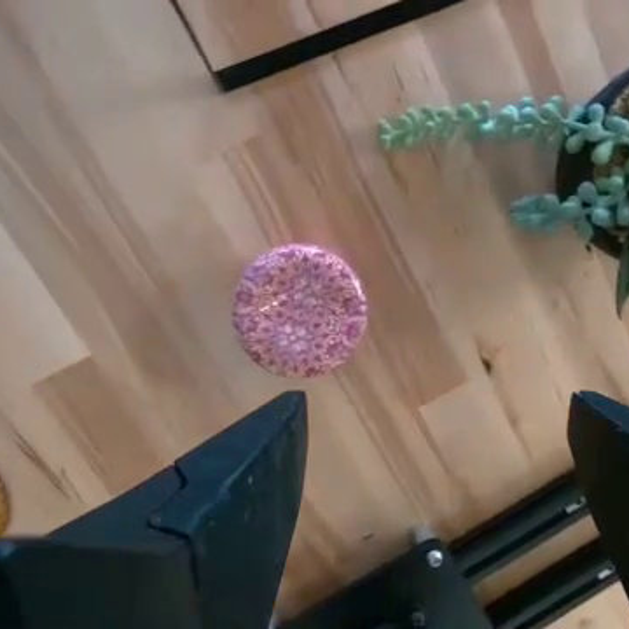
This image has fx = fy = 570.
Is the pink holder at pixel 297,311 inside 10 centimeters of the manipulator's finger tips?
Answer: no
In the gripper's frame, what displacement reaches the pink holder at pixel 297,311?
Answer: 5.6 centimeters to the left, 3.5 centimeters down and 14.7 centimeters forward
